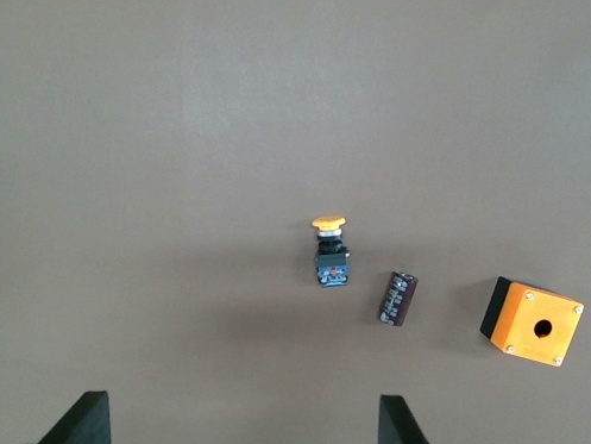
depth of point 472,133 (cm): 55.2
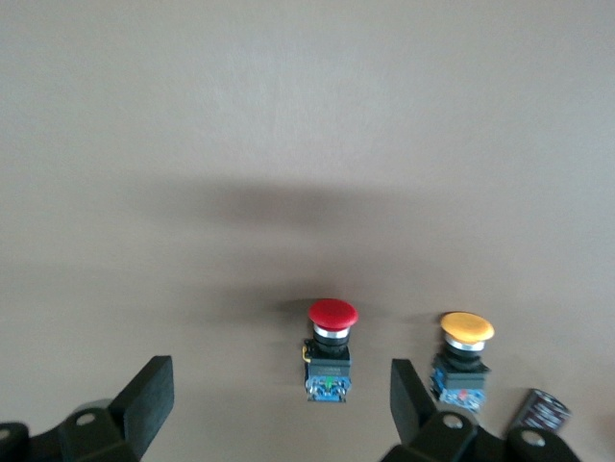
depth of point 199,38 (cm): 26.0
